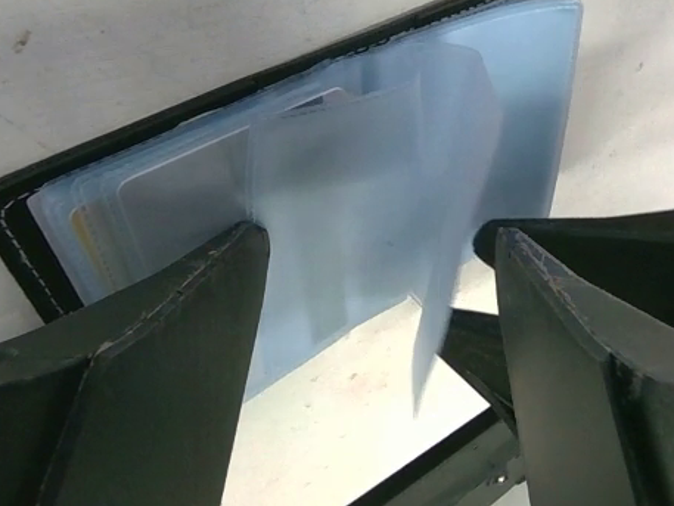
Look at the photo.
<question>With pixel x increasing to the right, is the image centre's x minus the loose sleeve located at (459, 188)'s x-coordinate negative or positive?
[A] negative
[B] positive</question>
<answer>A</answer>
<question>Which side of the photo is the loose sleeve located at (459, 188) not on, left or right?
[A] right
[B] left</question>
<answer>B</answer>
